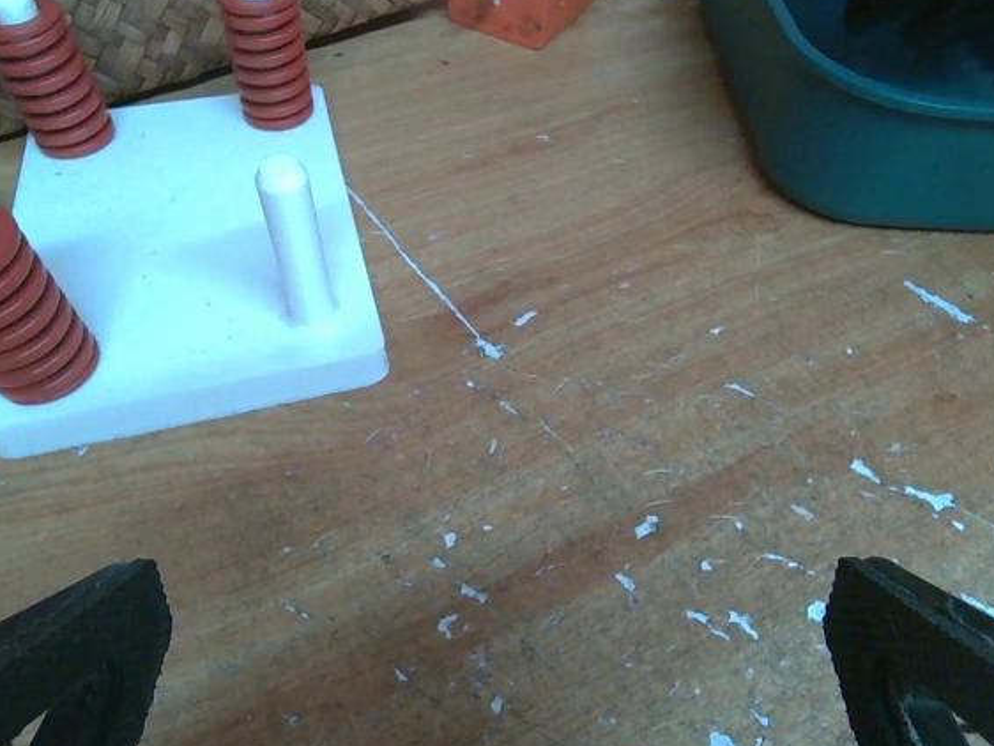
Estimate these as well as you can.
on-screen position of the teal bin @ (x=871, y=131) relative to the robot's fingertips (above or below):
above
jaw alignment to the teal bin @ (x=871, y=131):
5.3in right, 1.4in up
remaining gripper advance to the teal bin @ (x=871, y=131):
7.3in
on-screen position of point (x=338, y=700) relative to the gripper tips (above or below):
below
